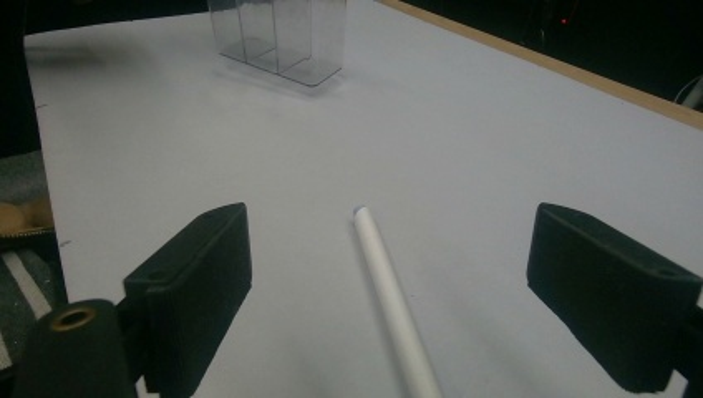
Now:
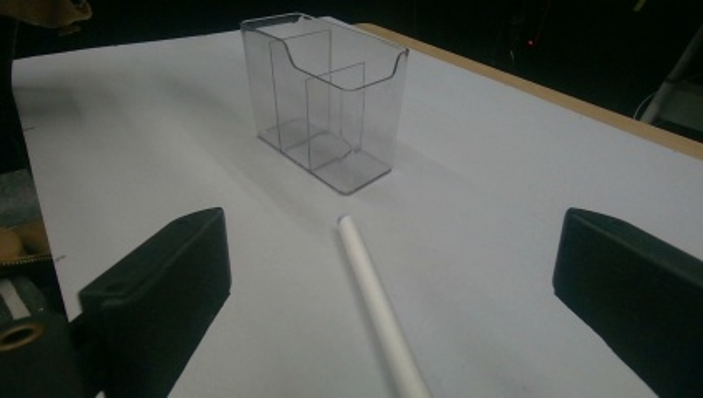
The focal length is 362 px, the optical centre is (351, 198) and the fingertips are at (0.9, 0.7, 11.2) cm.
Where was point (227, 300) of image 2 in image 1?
[249, 293]
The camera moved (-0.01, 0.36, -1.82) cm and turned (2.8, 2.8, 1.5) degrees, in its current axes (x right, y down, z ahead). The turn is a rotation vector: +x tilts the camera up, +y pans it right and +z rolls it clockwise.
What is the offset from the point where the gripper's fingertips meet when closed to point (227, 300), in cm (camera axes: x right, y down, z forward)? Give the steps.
In image 1: (249, 293)
Lens distortion: small
With the camera's turn undone = (249, 293) rotated by (-2.8, -2.8, -1.5) degrees = (231, 317)
Disparity in y = 317 - 300 = 17 px
Pixels from centre = 317 - 198 = 119 px
Depth = (focal length * move down - pixels from centre * move ahead) / disparity = (362 * 0.36 - 119 * (-1.82)) / 17 = (130.32 - (-216.58)) / 17 = 346.9 / 17 = 20.4 cm
Right of the camera = (x - centre x) * depth / focal length = (227 - 351) * 20.4 / 362 = -7.0 cm
Down from the camera = (y - centre y) * depth / focal length = (300 - 198) * 20.4 / 362 = 5.7 cm
Offset = (right, down, depth) - fingertips = (-7.0, 5.7, 20.4) - (0.9, 0.7, 11.2) = (-7.9, 5.0, 9.2) cm
Would the fingertips close on that exact spot? no
